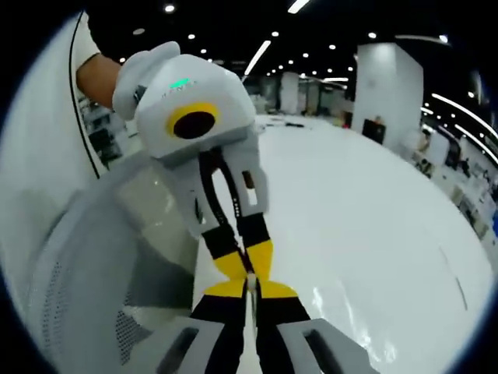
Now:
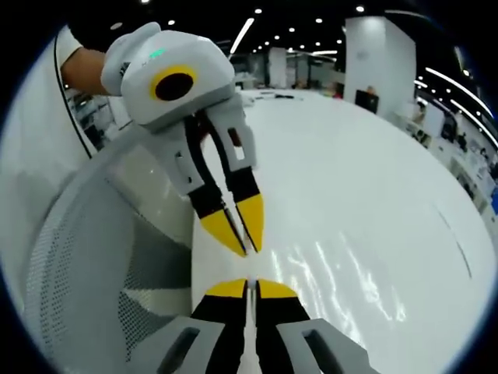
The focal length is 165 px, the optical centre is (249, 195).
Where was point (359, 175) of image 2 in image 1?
[362, 212]
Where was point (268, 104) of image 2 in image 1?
[279, 132]
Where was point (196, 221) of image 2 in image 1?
[202, 248]
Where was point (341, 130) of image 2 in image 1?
[348, 164]
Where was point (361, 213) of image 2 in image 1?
[361, 250]
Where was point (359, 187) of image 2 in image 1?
[362, 224]
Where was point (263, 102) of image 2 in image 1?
[273, 130]
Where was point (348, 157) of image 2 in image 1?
[354, 192]
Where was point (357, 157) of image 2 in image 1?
[362, 193]
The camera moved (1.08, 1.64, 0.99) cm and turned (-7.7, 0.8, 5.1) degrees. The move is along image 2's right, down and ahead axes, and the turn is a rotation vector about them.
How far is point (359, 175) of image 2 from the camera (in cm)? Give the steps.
Match in image 1: (362, 212)
Lens distortion: too large to triangulate
Depth by eye ≈ 29.5 cm
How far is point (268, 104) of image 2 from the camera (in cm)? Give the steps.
Match in image 1: (279, 132)
Lens distortion: too large to triangulate
Depth by eye ≈ 69.6 cm
